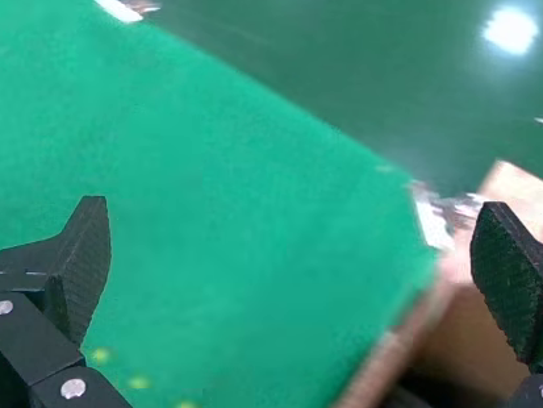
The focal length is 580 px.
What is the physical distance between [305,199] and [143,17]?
346 millimetres

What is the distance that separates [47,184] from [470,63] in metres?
0.490

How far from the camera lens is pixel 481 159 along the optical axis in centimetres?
60.1

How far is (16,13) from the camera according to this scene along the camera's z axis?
750 mm

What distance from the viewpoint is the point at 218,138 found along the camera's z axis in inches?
24.28

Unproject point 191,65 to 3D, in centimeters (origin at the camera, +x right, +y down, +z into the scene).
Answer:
(-9.4, -16.3, 66.6)

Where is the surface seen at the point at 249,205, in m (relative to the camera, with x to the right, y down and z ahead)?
(-0.023, 0.001, 0.581)

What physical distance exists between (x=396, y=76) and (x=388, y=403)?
13.99 inches

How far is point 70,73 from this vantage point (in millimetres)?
689

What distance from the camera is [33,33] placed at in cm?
72.9

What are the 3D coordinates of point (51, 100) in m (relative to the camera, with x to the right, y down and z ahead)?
(-0.263, -0.124, 0.675)

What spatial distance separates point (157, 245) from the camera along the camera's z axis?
1.883 feet

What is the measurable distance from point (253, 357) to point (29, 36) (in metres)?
0.508

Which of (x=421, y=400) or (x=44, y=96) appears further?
(x=44, y=96)

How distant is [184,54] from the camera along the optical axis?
67.4 cm

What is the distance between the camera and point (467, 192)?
58.8cm

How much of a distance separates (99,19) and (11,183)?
243 millimetres

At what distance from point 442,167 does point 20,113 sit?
489mm

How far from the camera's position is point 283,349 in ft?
1.709
